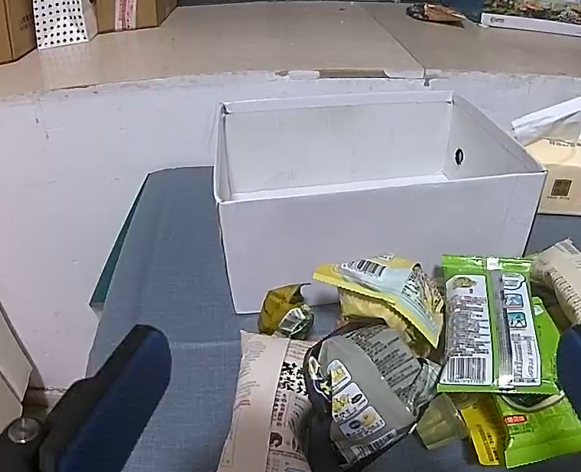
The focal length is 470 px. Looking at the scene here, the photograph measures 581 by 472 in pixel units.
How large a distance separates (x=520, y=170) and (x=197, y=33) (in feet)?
1.939

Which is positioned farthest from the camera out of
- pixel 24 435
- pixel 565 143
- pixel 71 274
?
pixel 71 274

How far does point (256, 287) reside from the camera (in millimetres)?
403

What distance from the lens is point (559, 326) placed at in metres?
0.317

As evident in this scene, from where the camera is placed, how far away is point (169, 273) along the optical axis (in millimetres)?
466

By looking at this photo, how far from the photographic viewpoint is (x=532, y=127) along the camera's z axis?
0.470 metres

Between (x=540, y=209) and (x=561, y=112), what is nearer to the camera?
(x=561, y=112)

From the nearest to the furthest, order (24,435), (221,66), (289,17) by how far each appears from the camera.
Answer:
(24,435) < (221,66) < (289,17)

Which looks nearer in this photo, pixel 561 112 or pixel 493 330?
pixel 493 330

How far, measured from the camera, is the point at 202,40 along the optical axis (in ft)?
2.314

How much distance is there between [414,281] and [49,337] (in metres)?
0.803

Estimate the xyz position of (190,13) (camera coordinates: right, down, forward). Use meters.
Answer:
(-0.228, -0.466, 0.914)

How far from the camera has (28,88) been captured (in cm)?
58.2

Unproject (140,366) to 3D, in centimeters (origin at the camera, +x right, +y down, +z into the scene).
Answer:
(-3.5, 3.0, 10.0)

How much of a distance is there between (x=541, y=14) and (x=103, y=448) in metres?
1.026

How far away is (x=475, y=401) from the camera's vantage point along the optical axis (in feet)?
0.934

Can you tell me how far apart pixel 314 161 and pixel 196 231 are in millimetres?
164

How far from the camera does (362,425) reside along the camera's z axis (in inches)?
10.73

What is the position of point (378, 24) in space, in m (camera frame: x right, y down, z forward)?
(0.154, -0.388, 0.792)

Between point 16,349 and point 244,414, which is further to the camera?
point 16,349

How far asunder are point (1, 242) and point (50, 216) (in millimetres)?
132

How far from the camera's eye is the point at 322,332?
0.399 m

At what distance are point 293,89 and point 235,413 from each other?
42.1 centimetres
